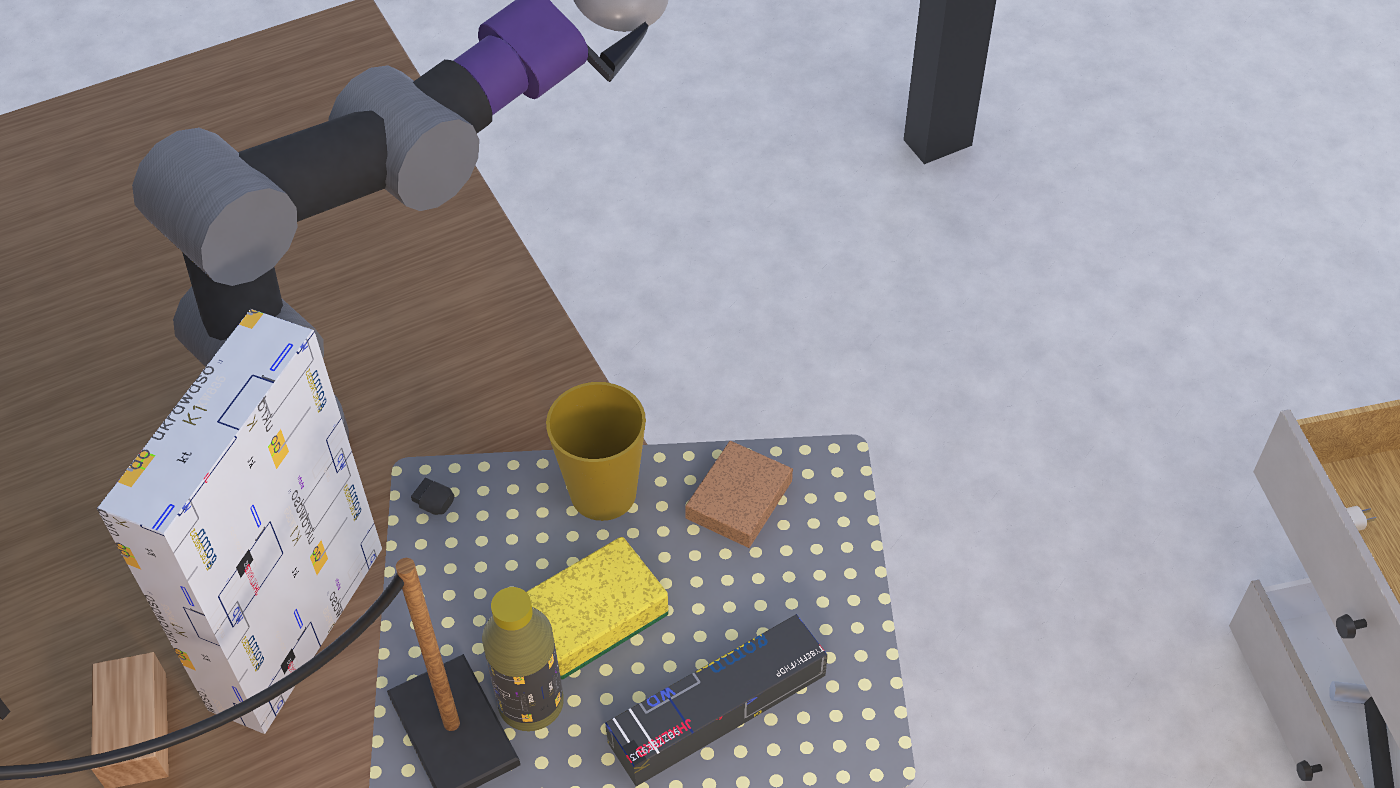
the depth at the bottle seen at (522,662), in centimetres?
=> About 124 centimeters.
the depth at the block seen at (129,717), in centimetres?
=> About 130 centimeters.
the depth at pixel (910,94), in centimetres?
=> About 291 centimeters.
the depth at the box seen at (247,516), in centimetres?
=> About 119 centimeters.
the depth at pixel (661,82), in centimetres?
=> About 311 centimeters.
